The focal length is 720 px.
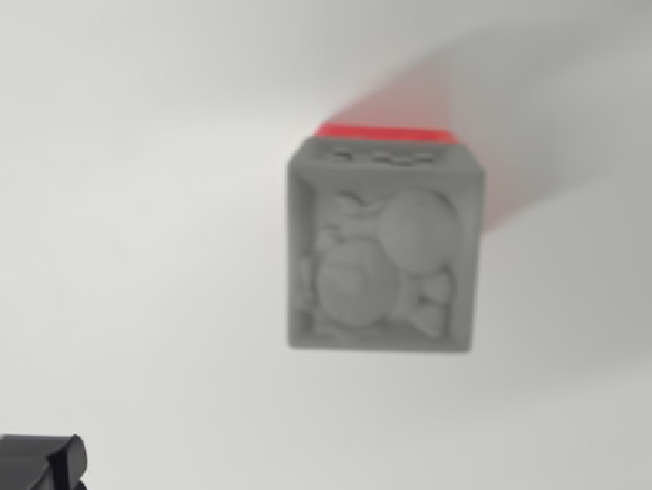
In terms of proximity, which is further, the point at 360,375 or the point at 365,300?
the point at 360,375

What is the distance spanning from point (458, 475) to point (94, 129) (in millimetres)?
223

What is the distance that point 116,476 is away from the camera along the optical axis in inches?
13.85

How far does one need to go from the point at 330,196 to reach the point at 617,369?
0.186m

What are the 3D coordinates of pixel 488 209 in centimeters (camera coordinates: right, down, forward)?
(6.9, -1.5, 30.3)

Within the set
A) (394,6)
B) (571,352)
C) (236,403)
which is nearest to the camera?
(394,6)

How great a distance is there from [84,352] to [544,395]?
0.209 m

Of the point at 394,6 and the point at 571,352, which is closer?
the point at 394,6

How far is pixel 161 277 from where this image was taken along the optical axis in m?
0.325

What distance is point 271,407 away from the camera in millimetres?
336

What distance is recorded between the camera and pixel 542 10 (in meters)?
0.283

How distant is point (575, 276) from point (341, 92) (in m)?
0.128

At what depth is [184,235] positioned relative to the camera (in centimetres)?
31.9

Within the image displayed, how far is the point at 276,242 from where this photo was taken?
31.6cm

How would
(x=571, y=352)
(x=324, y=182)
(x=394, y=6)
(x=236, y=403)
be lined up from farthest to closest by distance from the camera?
1. (x=236, y=403)
2. (x=571, y=352)
3. (x=394, y=6)
4. (x=324, y=182)

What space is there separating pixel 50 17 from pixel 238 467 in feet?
0.691

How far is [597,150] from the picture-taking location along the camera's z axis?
0.293 metres

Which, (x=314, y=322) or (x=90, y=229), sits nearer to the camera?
(x=314, y=322)

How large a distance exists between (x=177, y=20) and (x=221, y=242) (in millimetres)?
91

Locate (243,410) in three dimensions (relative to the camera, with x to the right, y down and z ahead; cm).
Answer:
(-3.8, 7.7, 33.7)

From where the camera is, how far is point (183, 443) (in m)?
0.344

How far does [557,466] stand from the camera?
0.330 m

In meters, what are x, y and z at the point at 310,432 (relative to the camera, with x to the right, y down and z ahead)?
(-0.007, 0.087, 0.337)
